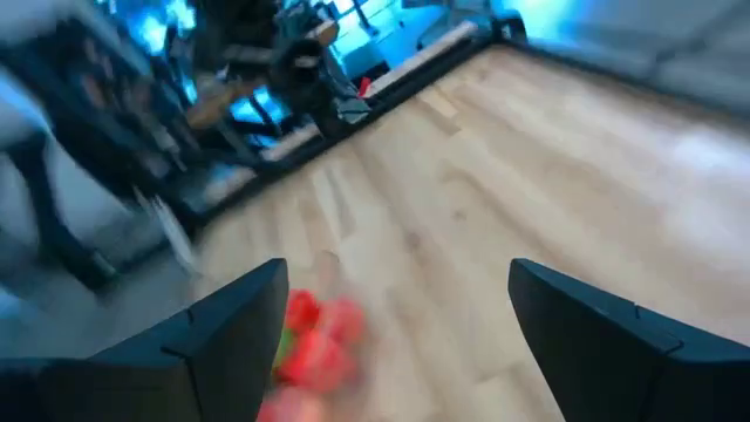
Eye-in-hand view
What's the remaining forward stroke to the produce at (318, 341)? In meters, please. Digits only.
0.206
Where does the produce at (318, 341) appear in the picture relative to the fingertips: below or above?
below
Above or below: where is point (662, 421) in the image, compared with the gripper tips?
below
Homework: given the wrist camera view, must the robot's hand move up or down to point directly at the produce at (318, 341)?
down
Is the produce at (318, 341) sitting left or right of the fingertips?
left
